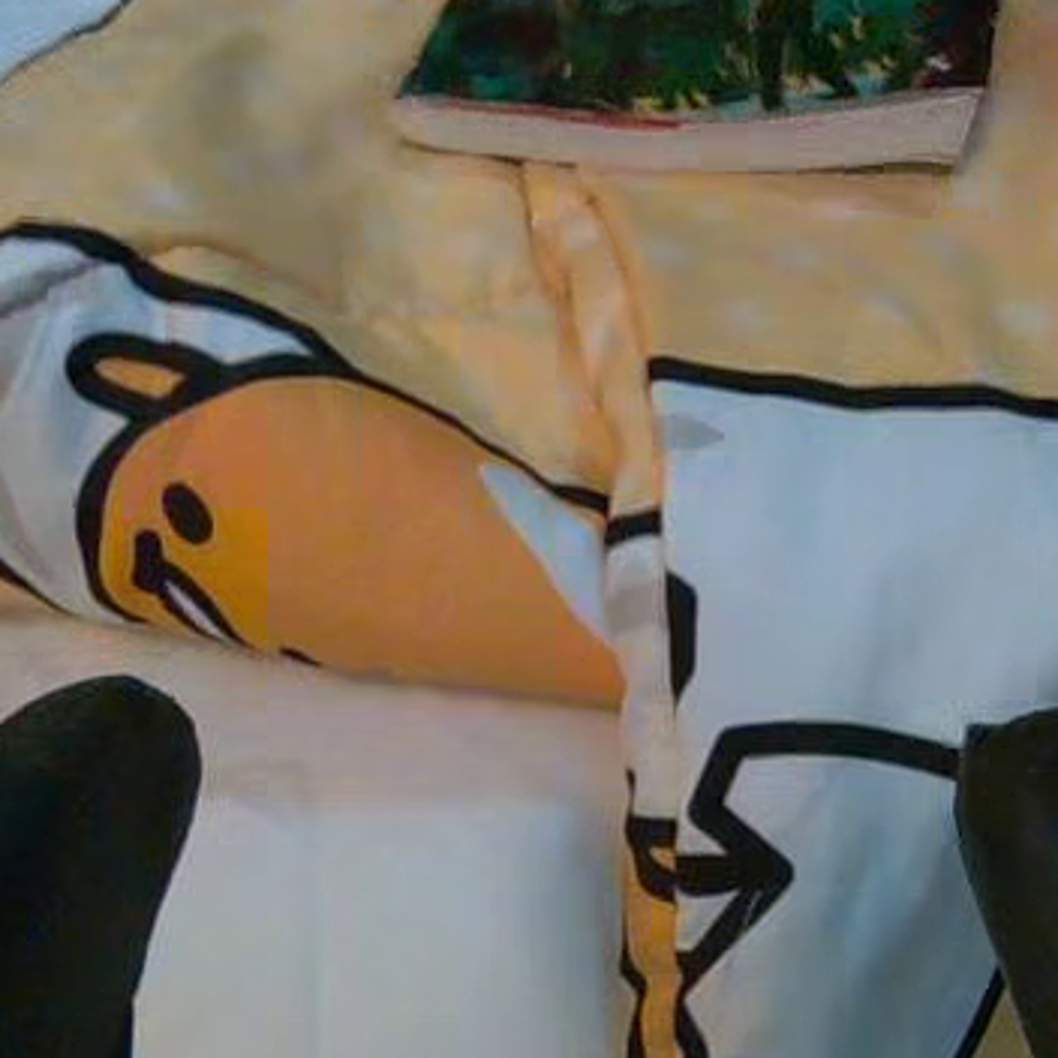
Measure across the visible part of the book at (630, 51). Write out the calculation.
Real size ~ 13.8 cm
Endpoints: (422, 51), (990, 51)
Size in pixels = 990 - 422 = 568 px
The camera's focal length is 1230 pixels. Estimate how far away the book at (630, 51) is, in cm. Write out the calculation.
Distance = focal length * real size / size in pixels = 1230 * 13.8 / 568 = 29.9 cm
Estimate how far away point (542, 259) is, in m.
0.290
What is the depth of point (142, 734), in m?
0.091
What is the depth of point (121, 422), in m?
0.242
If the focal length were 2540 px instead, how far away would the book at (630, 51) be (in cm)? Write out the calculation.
Distance = focal length * real size / size in pixels = 2540 * 13.8 / 568 = 61.7 cm
